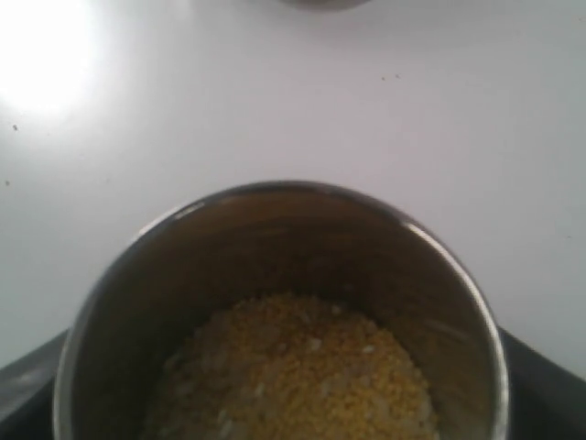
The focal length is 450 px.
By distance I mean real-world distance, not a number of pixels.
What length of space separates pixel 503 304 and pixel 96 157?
18.5 cm

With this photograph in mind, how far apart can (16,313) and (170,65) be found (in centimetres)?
16.1

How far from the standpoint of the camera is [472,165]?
20.5 cm

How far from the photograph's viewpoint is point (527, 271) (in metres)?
0.171

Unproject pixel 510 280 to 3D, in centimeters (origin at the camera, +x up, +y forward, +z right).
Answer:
(-2.9, 16.9, 8.1)

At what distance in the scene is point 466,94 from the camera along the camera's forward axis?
0.240m

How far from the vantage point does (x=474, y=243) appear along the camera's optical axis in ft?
0.586

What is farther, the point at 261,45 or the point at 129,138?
the point at 261,45

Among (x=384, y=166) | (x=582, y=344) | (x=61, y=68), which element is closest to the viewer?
(x=582, y=344)

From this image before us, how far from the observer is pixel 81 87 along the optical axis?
0.832 ft

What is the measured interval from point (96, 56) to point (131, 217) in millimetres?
137

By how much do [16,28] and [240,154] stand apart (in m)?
0.202

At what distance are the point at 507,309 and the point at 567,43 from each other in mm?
192

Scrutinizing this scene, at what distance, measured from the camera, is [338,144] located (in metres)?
0.216

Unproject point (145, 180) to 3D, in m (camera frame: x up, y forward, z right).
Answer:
(0.010, 0.204, -0.066)

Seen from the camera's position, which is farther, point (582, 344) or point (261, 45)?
point (261, 45)

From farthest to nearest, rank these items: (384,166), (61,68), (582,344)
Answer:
(61,68)
(384,166)
(582,344)

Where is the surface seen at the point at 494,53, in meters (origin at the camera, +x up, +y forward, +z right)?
(0.086, 0.265, 0.118)

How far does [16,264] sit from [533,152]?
225mm

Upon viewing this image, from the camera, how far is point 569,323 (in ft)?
0.525

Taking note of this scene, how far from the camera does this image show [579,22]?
0.944ft

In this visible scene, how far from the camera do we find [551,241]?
17.9 centimetres
